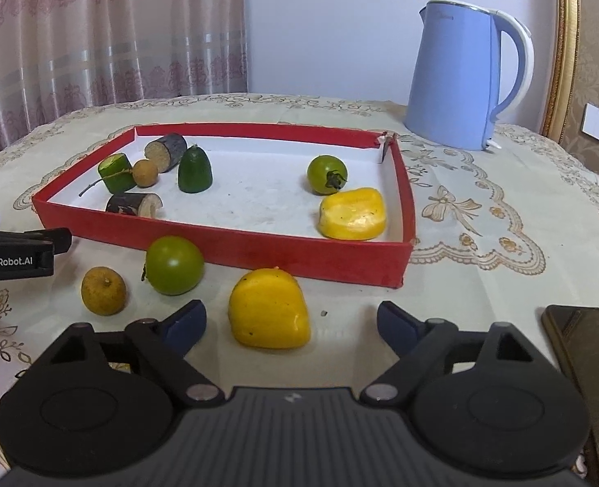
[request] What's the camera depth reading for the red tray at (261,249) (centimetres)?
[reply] 17.1 cm.
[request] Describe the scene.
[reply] A black gripper reaches over a table with a patterned cream cloth, with a yellow piece between its fingers and round green and brown fruits to the left. Behind them is a shallow white tray with red sides holding more small fruit- and vegetable-like pieces. A blue kettle stands at the back right, and a curtain hangs at the back left.
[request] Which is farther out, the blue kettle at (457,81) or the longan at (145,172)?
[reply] The blue kettle.
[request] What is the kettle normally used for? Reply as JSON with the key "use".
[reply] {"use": "boiling water"}
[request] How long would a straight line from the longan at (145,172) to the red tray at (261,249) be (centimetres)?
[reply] 16.1 cm.
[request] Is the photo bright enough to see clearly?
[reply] Yes, the scene is evenly lit and the objects on the table are easy to see.
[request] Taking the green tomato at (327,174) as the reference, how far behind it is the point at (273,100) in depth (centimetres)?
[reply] 32.2 cm.
